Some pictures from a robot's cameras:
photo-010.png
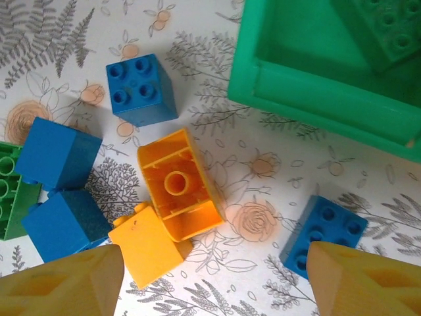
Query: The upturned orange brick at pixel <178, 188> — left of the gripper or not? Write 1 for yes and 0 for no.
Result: 1
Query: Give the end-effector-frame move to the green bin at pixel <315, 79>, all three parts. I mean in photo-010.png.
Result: right by 5.4 centimetres, up by 5.2 centimetres and forward by 7.0 centimetres
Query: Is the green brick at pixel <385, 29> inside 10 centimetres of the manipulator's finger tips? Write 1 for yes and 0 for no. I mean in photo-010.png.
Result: 0
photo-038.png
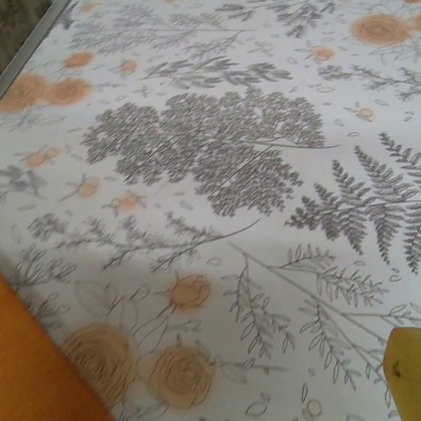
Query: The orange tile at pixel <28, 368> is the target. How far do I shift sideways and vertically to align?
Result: left by 6.8 centimetres and down by 6.5 centimetres
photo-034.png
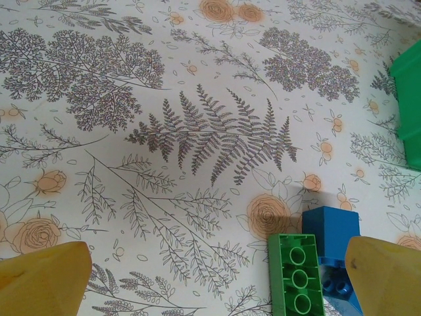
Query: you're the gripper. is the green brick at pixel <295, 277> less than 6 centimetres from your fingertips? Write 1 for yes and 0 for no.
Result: 0
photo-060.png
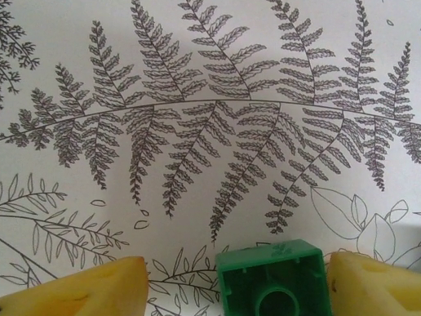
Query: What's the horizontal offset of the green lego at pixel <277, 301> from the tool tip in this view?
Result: right by 1.3 centimetres
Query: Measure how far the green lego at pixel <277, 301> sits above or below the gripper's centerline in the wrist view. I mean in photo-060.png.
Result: down by 1.3 centimetres
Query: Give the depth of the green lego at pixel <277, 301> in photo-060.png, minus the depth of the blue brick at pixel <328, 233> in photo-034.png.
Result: -9.4 centimetres
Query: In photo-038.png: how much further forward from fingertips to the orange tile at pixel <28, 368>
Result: 5.2 centimetres
